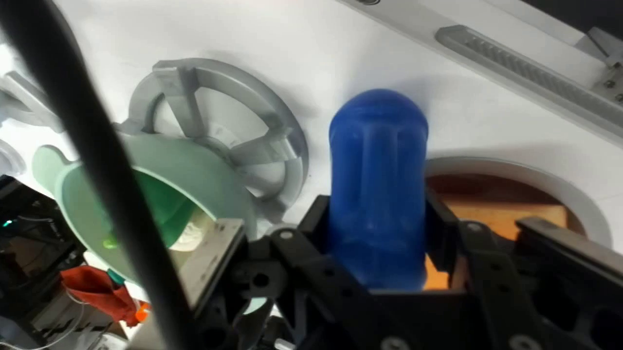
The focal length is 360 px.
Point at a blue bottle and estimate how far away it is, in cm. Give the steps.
Position in the image: (377, 189)
Edges: (331, 189), (424, 191)
Size in pixels = sqrt((424 - 331)**2 + (191 - 189)**2) = 93 px
Physical size ~ 3.6 cm
Depth = focal length * physical size / size in pixels = 360 * 3.6 / 93 = 13.9 cm
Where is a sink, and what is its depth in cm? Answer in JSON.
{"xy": [569, 197], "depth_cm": 20.4}
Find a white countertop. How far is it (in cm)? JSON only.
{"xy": [302, 44], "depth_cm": 19.4}
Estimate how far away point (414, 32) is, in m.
0.183
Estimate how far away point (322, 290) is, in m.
0.089
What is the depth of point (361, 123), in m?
0.143
